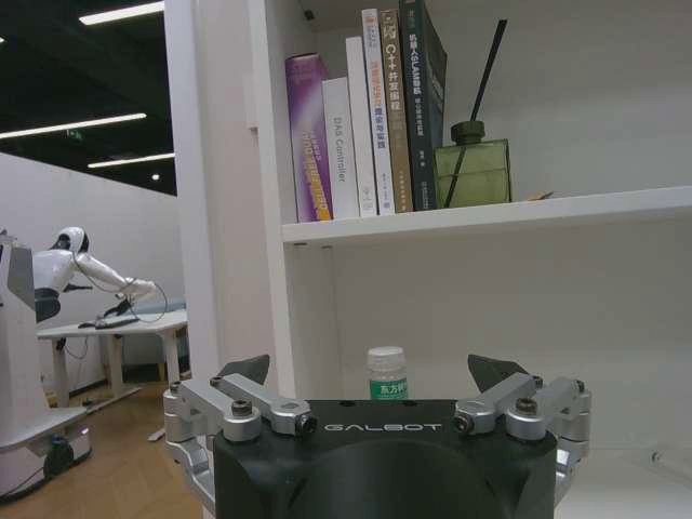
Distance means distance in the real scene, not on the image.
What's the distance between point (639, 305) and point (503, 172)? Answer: 0.30m
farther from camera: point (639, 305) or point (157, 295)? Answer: point (157, 295)
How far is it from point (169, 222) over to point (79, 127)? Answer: 2.36m
